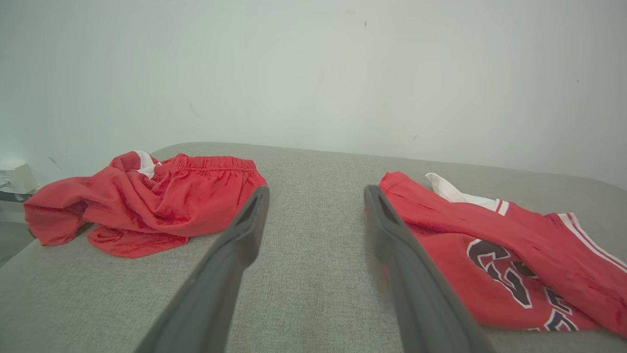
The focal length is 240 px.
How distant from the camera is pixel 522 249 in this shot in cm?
21.0

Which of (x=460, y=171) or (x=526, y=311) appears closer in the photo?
(x=526, y=311)

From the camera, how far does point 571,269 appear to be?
0.208m

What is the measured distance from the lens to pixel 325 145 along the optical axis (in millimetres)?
644

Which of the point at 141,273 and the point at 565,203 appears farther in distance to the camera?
the point at 565,203

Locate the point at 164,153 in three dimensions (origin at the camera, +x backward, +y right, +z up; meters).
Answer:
(-0.468, -0.300, 0.067)

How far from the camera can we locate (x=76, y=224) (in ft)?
0.812

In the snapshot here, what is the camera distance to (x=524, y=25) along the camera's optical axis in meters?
0.498

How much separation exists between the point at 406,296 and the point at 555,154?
2.936 feet

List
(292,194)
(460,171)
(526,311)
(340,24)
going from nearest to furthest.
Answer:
(526,311)
(292,194)
(460,171)
(340,24)

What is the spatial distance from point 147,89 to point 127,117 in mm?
106

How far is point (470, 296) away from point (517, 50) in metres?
0.631

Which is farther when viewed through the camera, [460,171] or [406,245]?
[460,171]

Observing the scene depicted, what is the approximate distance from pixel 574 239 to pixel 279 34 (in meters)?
0.626

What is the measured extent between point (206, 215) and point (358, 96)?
0.483m

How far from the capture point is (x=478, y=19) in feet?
1.636

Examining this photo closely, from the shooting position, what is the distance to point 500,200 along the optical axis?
0.338m

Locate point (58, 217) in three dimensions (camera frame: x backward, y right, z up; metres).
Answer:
(-0.237, -0.274, -0.033)

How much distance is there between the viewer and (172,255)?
0.236 m

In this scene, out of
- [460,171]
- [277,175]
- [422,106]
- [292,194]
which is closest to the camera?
[292,194]

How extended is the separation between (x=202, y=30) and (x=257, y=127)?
24.5 cm

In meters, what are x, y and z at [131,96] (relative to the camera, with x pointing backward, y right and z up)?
(-0.585, -0.467, 0.232)

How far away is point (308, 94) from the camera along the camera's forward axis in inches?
22.96
